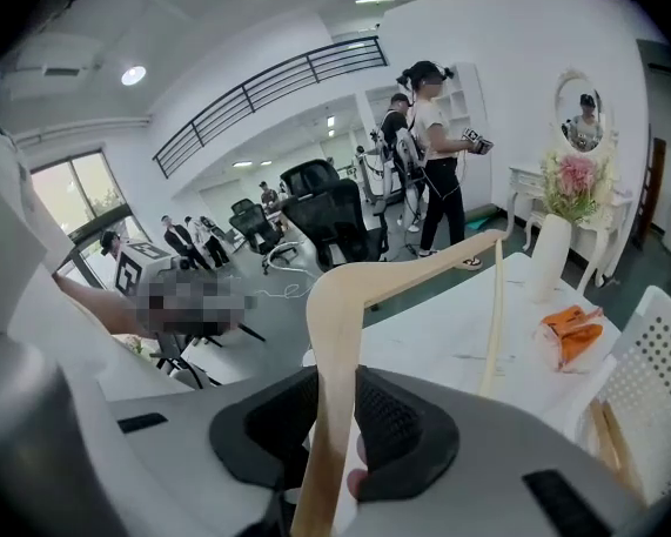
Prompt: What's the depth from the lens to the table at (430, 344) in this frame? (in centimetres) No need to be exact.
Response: 32

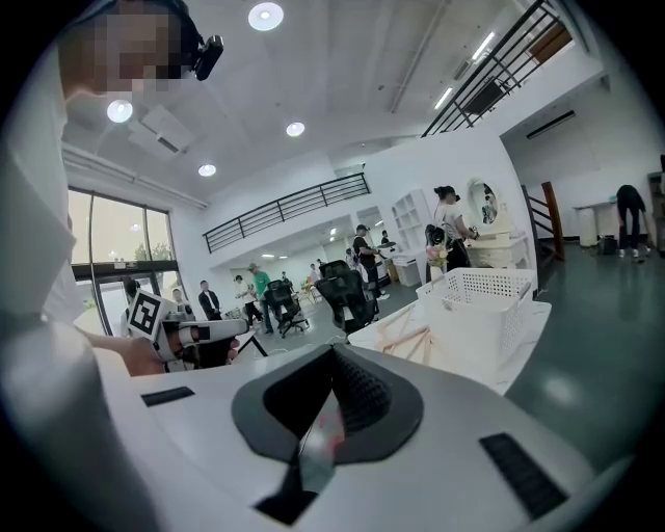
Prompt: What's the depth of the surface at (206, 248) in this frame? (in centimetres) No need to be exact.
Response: 466

